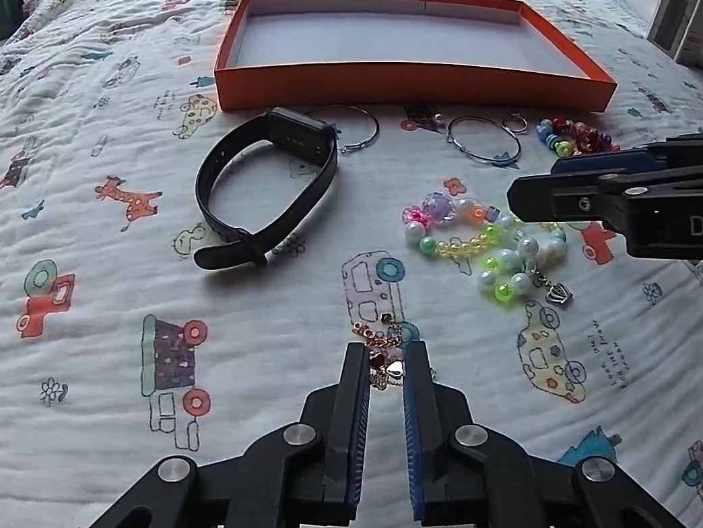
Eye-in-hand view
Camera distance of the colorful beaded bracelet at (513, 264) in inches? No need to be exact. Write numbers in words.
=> Seven inches
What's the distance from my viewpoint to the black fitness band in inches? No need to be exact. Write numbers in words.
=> Eight inches
